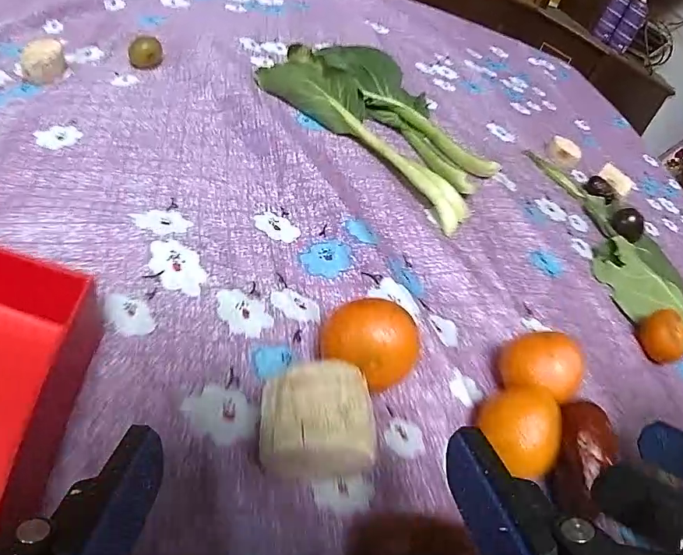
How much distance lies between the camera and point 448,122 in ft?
1.149

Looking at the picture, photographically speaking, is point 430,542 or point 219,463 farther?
point 219,463

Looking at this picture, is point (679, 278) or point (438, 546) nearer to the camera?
point (438, 546)

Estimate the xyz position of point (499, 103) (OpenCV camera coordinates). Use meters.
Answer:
(0.152, -0.166, 0.419)

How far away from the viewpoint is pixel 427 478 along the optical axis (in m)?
0.159

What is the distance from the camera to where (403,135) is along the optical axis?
0.306 meters

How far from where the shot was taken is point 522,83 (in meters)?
0.490

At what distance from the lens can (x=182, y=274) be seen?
184 mm

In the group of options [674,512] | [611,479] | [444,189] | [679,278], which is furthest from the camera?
[679,278]

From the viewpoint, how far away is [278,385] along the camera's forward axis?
141mm

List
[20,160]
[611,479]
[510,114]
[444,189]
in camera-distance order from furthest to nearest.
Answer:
[510,114], [444,189], [20,160], [611,479]

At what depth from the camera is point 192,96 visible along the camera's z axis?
0.271 meters

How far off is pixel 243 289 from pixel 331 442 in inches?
3.16

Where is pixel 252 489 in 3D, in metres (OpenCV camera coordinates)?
(-0.027, 0.067, 0.139)

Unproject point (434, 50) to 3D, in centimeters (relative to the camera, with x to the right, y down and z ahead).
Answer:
(10.1, -23.9, 45.9)

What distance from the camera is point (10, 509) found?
0.296ft

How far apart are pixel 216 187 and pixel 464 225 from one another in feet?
0.441

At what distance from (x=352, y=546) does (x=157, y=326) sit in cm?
10.3

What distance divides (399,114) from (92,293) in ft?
0.793

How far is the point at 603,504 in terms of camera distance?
123 mm

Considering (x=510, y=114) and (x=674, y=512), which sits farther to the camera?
(x=510, y=114)

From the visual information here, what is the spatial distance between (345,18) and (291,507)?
17.99 inches

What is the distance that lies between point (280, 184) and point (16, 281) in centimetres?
13.6
